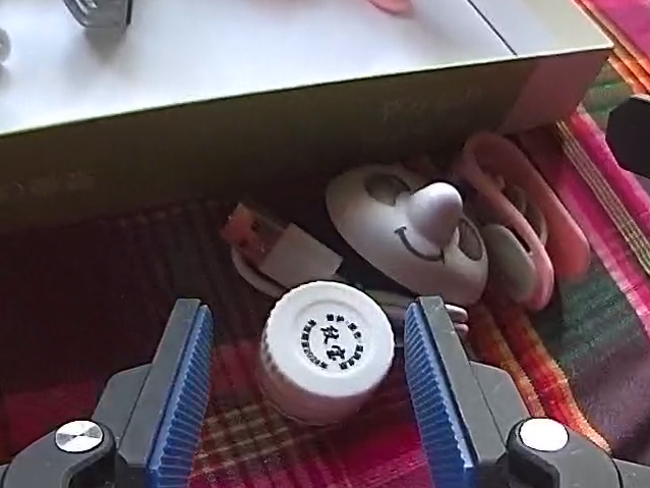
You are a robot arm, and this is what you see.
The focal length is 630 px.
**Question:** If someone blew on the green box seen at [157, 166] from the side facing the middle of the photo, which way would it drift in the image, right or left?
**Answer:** left

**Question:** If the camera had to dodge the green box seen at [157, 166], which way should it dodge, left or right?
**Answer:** right

